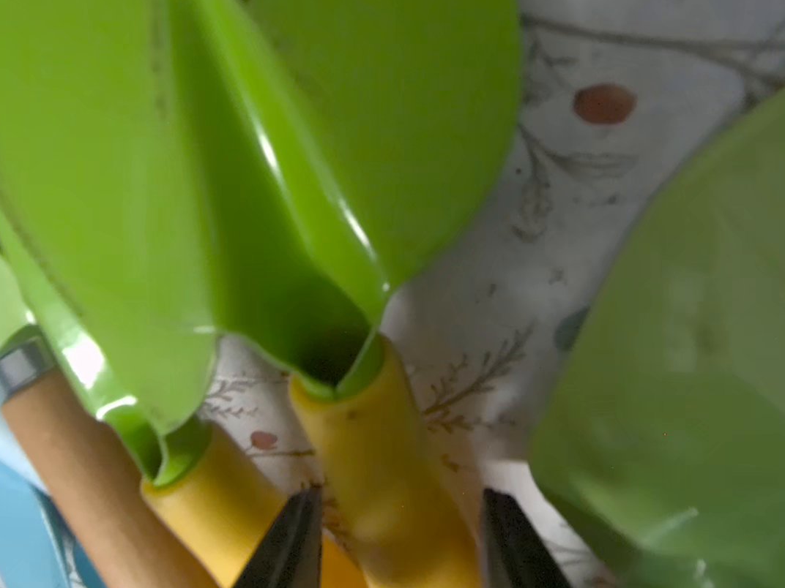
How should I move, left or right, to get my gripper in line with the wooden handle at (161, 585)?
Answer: Going by the photo, left.
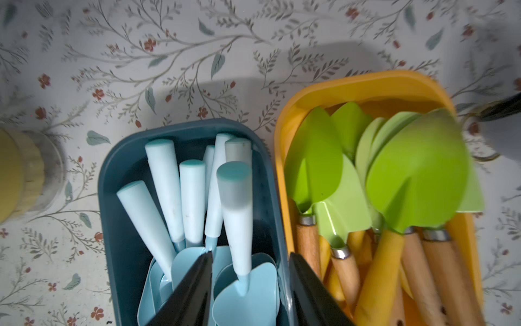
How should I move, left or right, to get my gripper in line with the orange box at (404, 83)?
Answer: Going by the photo, right.
